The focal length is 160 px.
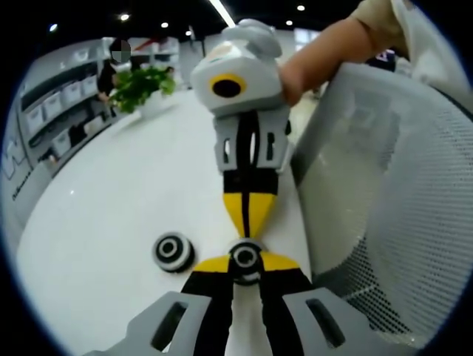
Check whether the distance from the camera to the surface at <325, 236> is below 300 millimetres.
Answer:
Yes.
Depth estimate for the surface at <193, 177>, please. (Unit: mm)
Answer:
244 millimetres.
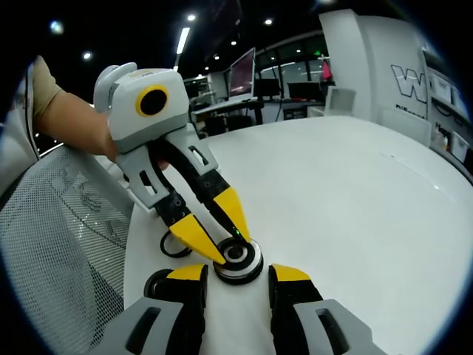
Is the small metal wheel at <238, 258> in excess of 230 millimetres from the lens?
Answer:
No.
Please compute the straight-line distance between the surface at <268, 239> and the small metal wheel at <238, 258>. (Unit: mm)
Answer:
The distance is about 45 millimetres.
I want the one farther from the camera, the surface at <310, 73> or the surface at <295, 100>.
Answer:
The surface at <310, 73> is further away.
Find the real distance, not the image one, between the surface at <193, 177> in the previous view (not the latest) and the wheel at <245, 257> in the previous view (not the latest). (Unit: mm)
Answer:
Straight line: 161 millimetres.
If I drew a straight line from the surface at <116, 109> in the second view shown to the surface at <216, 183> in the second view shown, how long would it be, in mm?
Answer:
roughly 103 millimetres
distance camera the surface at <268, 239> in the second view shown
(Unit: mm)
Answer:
Maybe 150 millimetres.
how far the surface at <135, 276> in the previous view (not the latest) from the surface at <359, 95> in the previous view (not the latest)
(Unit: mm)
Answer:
Roughly 349 millimetres.
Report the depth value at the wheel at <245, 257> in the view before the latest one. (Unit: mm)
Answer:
The wheel at <245, 257> in the view before the latest one sits about 126 millimetres away.
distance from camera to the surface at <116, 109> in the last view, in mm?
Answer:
About 77 millimetres from the camera.
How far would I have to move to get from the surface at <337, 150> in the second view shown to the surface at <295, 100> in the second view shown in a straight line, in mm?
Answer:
roughly 1952 millimetres
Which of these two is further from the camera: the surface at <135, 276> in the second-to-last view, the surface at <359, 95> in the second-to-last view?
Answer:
I'd go with the surface at <359, 95> in the second-to-last view.
